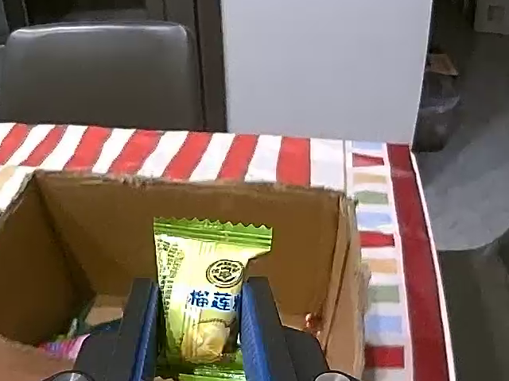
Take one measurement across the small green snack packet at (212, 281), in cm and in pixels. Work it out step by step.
Real size ≈ 3.7 cm
Edges: (212, 221), (212, 361)
Size in pixels = 361 - 221 = 140 px
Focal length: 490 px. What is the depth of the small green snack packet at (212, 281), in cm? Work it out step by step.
Distance from the camera = focal length * real size / size in pixels = 490 * 3.7 / 140 = 12.9 cm
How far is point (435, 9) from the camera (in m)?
3.368
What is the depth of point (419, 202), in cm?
52.1
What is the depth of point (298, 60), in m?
1.381
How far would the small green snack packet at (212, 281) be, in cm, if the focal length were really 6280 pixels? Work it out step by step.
Distance from the camera = focal length * real size / size in pixels = 6280 * 3.7 / 140 = 166.0 cm
